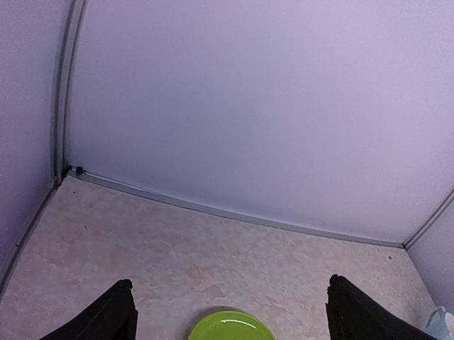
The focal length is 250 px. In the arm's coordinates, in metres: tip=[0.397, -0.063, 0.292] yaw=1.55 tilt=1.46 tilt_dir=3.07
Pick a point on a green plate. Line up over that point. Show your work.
Green plate: pixel (228, 325)
Going straight down, the gripper lands: below the picture
Offset right in the picture ≈ 0.109 m
Offset up in the picture ≈ 0.100 m
Picture right, in the arm's axes = (cos(yaw), sin(yaw)) = (cos(1.55), sin(1.55)) = (0.021, 1.000)
Picture up, in the arm's axes = (-sin(yaw), cos(yaw)) = (-1.000, 0.021)
Move = offset right * picture right + offset up * picture up = 0.109 * (0.021, 1.000) + 0.100 * (-1.000, 0.021) = (-0.098, 0.111) m
New position = tip + move = (0.397, -0.063) + (-0.098, 0.111) = (0.299, 0.048) m
Distance to move = sqrt((-0.098)^2 + 0.111^2) = 0.148 m
Lined up to begin with (within 0.02 m)? 0.148 >= 0.02, so no
